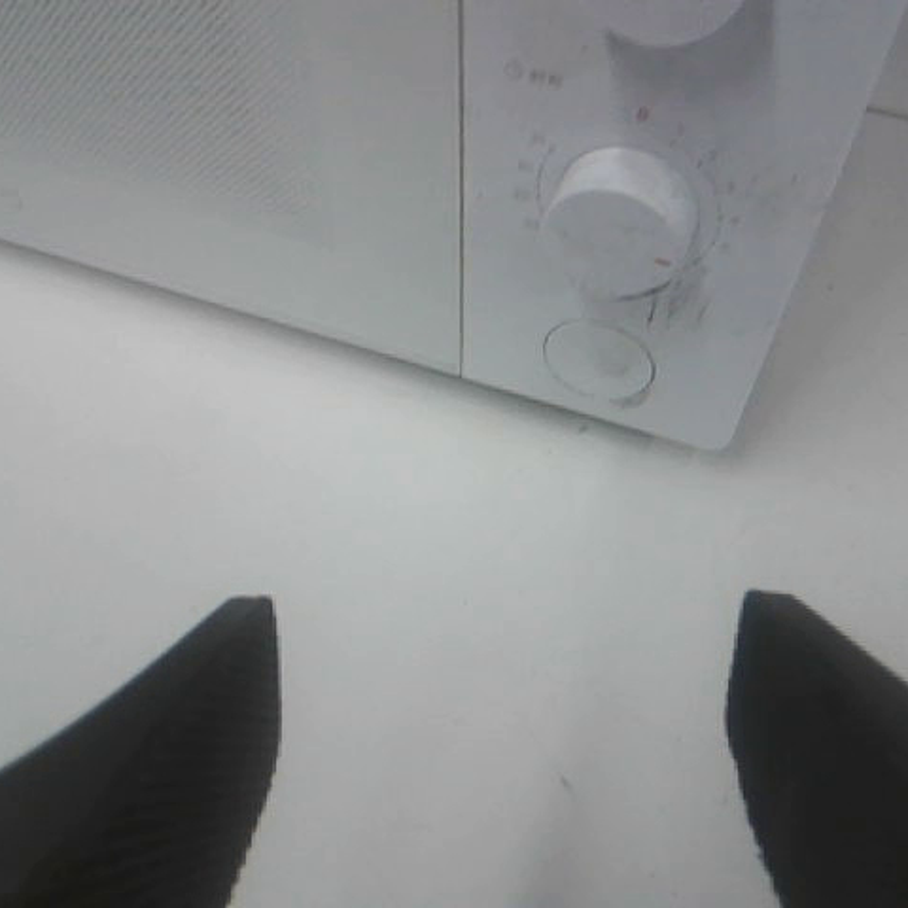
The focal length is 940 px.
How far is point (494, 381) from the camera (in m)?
0.325
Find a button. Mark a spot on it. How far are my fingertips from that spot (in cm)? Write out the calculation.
Where the fingertips would meet: at (505, 665), depth ≈ 12.0 cm
Button: at (598, 358), depth ≈ 29.6 cm
Ahead = object depth - fingertip depth = 29.6 - 12.0 = 17.6 cm
Right of the fingertips ≈ 2.9 cm
Down from the fingertips ≈ -5.1 cm
Straight-line distance = √(ahead² + right² + down²) = √(17.6² + 2.9² + (-5.1)²) = 18.6 cm
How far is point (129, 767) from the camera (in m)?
0.078
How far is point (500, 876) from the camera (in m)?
0.246
